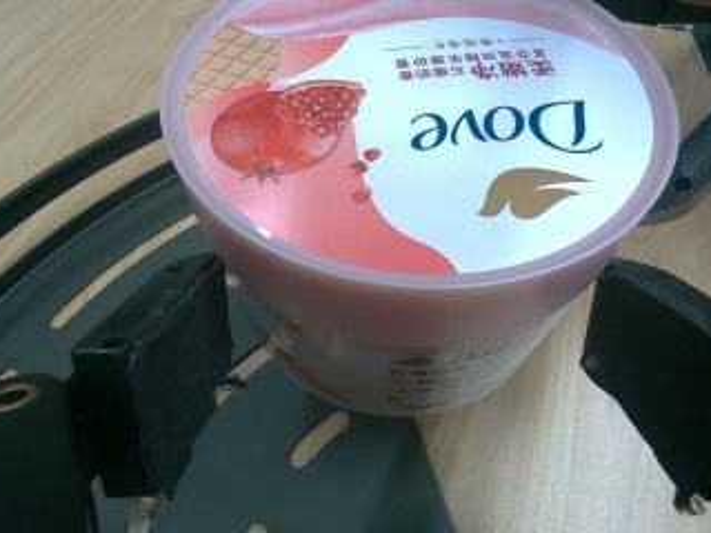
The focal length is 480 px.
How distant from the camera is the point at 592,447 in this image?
0.166 metres

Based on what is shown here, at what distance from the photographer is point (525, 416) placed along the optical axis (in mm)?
174

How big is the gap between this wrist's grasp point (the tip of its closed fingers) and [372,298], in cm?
4.8

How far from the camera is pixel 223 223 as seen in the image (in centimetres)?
7.1

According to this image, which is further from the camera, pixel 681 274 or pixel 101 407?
pixel 681 274

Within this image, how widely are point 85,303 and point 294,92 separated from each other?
17.4 centimetres

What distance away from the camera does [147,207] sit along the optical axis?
235 millimetres

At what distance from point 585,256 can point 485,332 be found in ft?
0.063

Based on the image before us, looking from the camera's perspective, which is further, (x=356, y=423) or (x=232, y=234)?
(x=356, y=423)

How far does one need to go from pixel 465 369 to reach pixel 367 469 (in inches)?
3.69

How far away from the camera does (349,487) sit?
6.47 inches

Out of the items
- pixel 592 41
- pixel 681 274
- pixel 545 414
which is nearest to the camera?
pixel 592 41

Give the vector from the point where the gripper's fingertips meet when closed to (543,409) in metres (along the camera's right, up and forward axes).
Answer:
(0.057, -0.045, 0.061)

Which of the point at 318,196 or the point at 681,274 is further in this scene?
the point at 681,274

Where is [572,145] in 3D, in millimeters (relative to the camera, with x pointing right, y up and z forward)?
(34, 19, 76)

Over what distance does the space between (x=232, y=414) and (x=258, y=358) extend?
0.023 metres

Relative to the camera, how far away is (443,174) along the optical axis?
7.2cm

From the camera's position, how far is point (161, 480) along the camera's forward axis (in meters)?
0.072

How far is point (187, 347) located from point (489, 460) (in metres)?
0.126

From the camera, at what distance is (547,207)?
69 mm

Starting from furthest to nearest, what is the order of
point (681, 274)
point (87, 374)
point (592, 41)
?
point (681, 274) → point (592, 41) → point (87, 374)

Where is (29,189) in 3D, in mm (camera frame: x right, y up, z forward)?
(-133, 31, 198)

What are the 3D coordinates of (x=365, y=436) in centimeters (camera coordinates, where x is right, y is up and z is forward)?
(0.4, -6.1, 17.2)

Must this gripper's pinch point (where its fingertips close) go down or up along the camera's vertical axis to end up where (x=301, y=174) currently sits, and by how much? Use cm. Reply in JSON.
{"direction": "up", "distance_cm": 2.2}

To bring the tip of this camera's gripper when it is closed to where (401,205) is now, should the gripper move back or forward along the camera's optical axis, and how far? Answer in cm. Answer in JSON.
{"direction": "back", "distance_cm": 4.3}

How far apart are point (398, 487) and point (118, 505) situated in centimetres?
9.7

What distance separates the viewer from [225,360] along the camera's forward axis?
9.6 centimetres
